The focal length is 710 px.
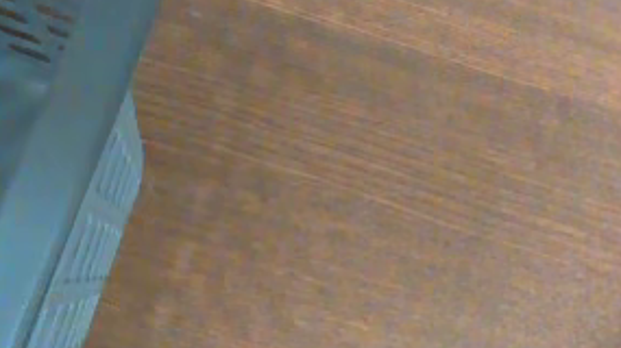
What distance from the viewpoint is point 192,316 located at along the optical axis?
1.404 ft

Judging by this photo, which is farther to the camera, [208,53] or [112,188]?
[208,53]

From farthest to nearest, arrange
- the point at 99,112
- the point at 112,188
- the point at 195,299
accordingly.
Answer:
the point at 195,299
the point at 112,188
the point at 99,112

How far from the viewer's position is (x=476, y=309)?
0.44 metres

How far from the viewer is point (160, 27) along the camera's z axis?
1.505 ft

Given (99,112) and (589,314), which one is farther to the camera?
(589,314)

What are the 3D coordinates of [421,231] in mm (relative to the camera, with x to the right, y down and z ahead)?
(70, 37, 446)

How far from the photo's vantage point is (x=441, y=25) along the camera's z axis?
0.47m

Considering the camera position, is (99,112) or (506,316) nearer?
(99,112)

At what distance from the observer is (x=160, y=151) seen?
0.45 m

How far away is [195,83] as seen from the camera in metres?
0.45

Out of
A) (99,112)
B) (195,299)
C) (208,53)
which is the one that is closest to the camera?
(99,112)

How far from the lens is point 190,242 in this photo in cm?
43.6

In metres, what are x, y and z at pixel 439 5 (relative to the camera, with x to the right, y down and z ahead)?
(0.083, -0.109, 0.473)

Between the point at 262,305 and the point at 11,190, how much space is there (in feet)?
0.95

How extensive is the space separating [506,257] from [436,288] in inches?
1.93

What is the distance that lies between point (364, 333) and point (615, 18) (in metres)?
0.27

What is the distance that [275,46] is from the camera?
46.1 cm

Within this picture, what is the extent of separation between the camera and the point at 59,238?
0.16 metres

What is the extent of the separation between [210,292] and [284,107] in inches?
4.94

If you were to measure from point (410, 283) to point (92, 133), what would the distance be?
31.3cm

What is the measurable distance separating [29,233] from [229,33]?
32.2 cm

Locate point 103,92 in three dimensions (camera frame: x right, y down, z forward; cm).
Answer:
(-4.6, -1.8, 16.0)
